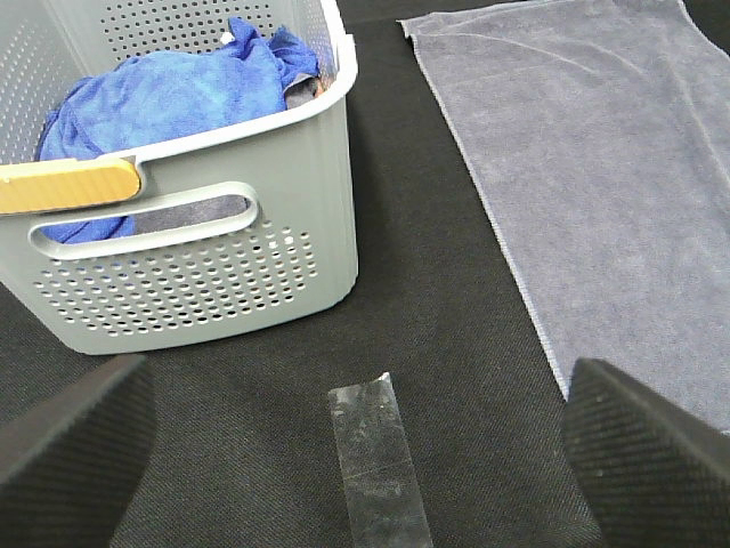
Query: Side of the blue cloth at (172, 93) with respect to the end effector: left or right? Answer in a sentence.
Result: It's left for the blue cloth at (172, 93).
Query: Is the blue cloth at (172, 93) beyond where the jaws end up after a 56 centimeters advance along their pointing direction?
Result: no
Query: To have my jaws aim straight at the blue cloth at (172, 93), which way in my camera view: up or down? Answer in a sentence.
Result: Move the hand up.
